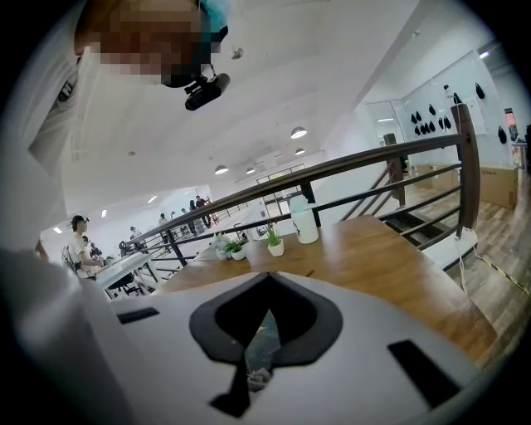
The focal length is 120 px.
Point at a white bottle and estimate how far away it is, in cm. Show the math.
Pixel: (303, 222)
Endpoints: (292, 222), (313, 216)
Size in pixels = √((313 − 292)² + (222 − 216)²) = 22 px
Real size ≈ 7.9 cm
Distance = focal length × real size ÷ size in pixels = 120 × 7.9 ÷ 22 = 43.1 cm
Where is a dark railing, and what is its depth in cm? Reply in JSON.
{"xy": [372, 159], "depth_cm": 53.0}
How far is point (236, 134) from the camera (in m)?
4.025
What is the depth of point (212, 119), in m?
2.970
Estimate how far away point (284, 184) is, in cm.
67.8
